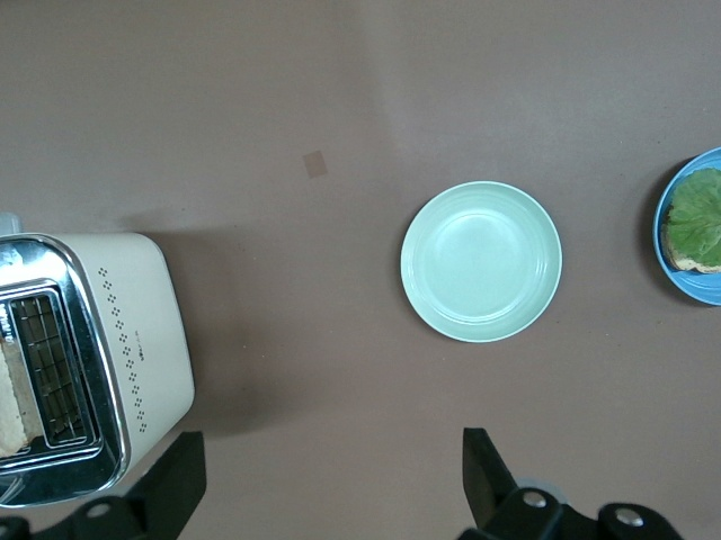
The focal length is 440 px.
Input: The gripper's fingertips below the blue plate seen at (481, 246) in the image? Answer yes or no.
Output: yes
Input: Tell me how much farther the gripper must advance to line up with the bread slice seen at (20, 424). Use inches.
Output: roughly 8.4 inches
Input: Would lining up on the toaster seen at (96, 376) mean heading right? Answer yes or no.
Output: no
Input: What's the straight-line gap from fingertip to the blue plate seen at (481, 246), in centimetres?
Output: roughly 42.6 centimetres
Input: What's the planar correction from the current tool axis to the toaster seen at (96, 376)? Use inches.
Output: left: 9.0 inches, down: 1.9 inches
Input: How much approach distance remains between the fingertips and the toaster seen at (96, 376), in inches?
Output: roughly 8.6 inches
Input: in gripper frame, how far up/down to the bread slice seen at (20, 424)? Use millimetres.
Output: down: 90 millimetres
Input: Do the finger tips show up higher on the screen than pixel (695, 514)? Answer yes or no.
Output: yes
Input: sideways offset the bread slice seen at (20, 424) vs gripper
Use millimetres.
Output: left: 295 millimetres
